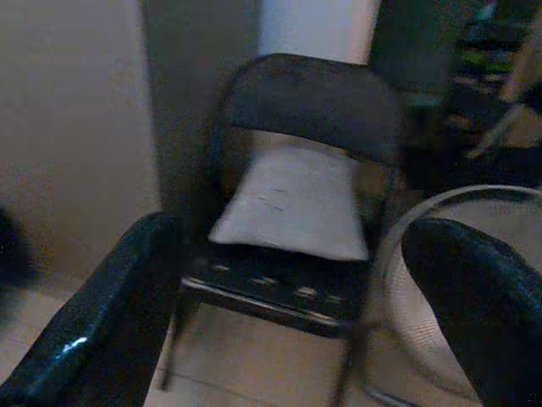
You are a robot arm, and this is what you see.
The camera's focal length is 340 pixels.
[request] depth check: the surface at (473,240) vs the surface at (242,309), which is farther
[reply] The surface at (242,309)
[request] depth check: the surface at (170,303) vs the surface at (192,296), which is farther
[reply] The surface at (192,296)
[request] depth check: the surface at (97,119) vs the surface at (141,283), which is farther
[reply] The surface at (97,119)
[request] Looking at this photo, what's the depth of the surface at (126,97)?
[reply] 0.595 m
